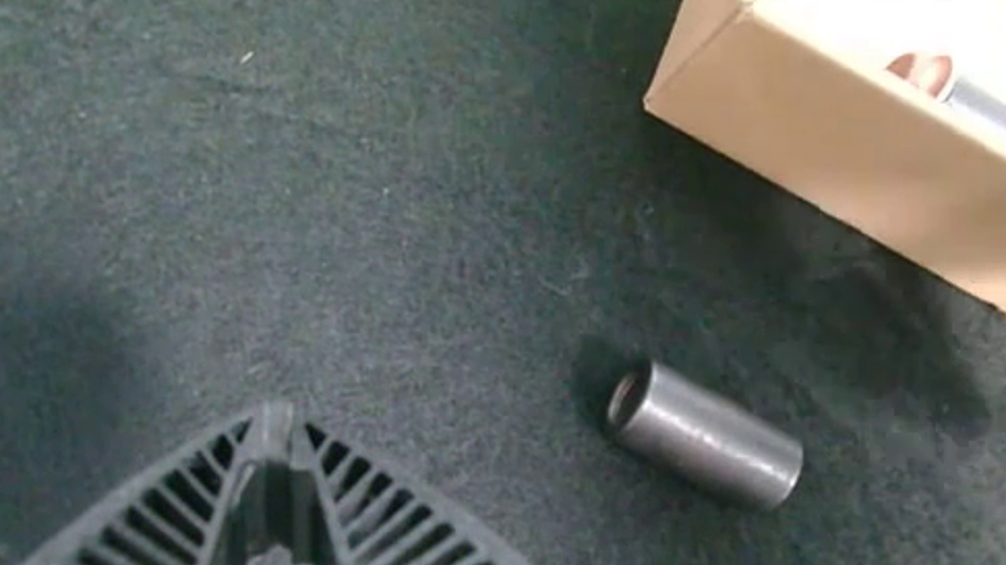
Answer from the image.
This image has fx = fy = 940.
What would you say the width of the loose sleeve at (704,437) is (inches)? Something like 0.6 in.
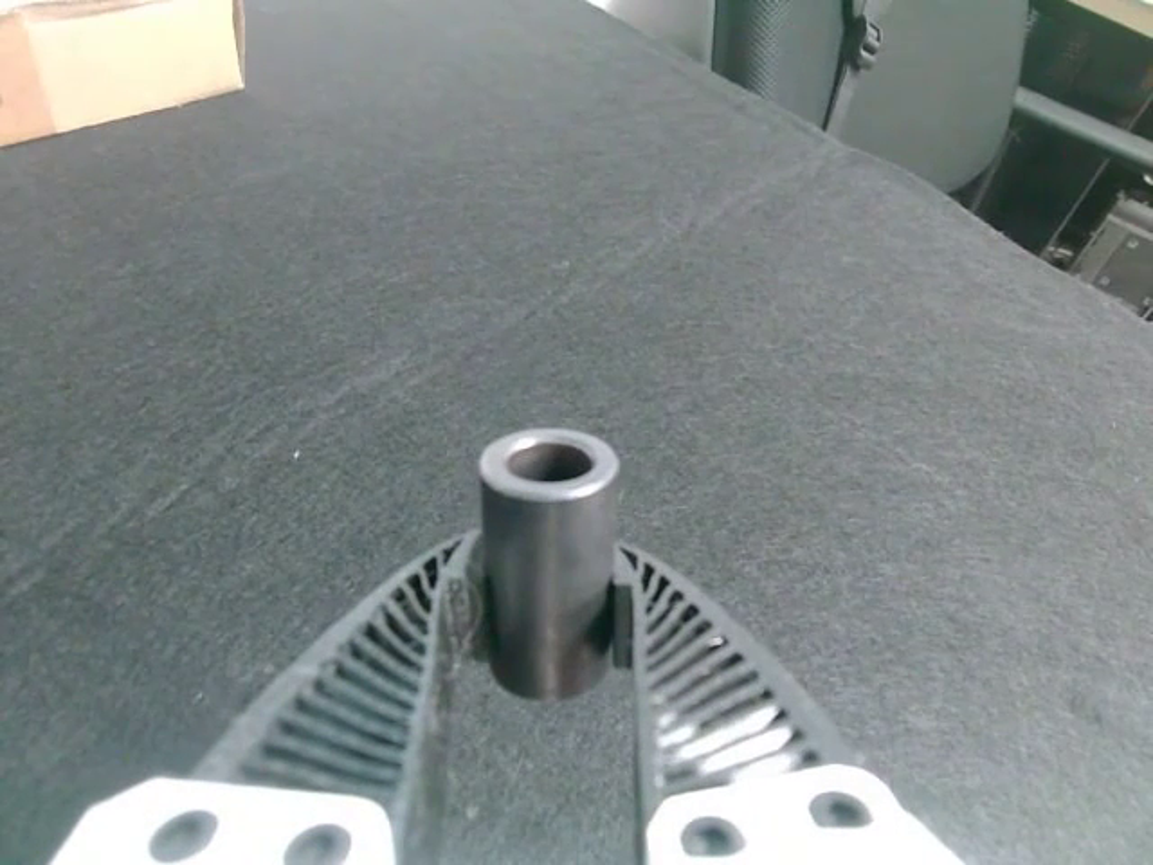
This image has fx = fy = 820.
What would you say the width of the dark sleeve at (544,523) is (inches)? Something like 0.8 in.
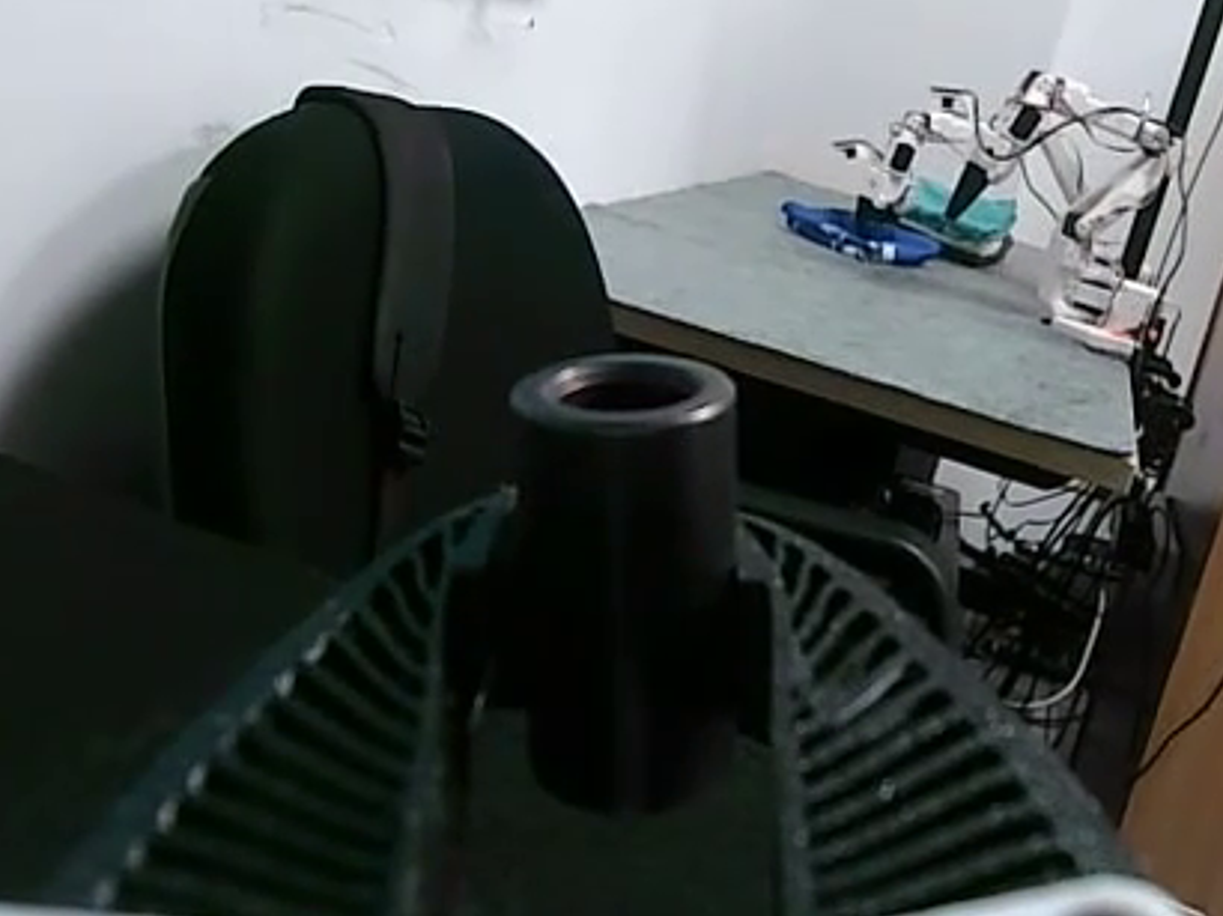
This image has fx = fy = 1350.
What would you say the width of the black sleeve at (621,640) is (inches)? Something like 0.8 in.
